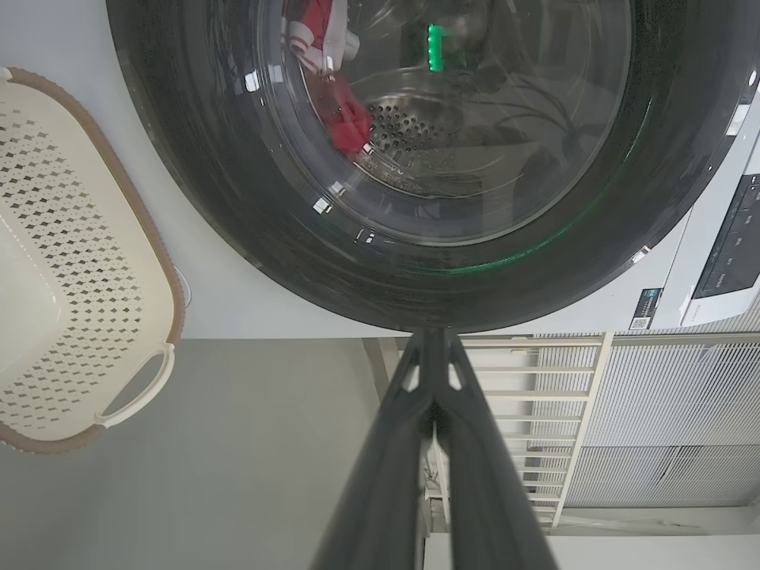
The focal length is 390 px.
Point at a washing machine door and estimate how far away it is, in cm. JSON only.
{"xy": [203, 158], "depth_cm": 32.3}
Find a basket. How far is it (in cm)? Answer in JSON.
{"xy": [155, 237], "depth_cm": 42.1}
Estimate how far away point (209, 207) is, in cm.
34.6
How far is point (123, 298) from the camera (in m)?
0.434
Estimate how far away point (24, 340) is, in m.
0.389
